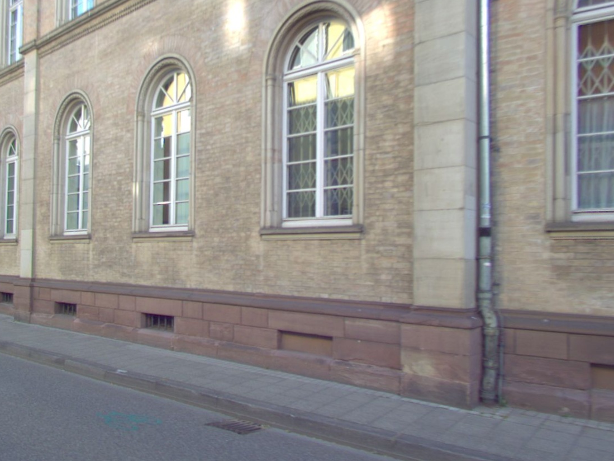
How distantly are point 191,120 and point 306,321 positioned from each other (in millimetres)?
3548

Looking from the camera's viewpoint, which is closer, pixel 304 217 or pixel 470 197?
pixel 470 197

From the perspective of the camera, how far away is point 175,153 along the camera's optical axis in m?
9.69

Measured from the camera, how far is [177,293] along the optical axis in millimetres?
8453

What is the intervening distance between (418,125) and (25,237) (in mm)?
8924

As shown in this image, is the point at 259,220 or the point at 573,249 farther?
the point at 259,220

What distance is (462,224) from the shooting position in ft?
19.5

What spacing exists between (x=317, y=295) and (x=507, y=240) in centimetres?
220

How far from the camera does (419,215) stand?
633 centimetres

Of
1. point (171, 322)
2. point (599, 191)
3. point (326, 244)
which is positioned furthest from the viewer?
point (171, 322)

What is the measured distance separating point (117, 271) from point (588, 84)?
284 inches

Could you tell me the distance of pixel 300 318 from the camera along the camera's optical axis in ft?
23.1

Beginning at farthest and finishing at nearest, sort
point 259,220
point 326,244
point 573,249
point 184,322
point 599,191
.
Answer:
point 184,322
point 259,220
point 326,244
point 599,191
point 573,249

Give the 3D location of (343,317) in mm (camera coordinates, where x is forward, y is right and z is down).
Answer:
(6665, 410, 988)

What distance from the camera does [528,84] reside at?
6036mm

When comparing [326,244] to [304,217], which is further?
[304,217]

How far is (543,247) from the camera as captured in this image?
597 cm

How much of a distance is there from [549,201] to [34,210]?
9.64 metres

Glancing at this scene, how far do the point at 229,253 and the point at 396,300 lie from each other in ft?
8.44

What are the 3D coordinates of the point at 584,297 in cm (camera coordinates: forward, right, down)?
(581, 257, 62)

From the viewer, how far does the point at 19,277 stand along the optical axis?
11436 mm

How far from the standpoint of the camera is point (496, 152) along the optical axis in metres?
6.14

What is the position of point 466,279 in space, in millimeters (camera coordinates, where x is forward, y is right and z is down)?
(5900, 1544, 478)
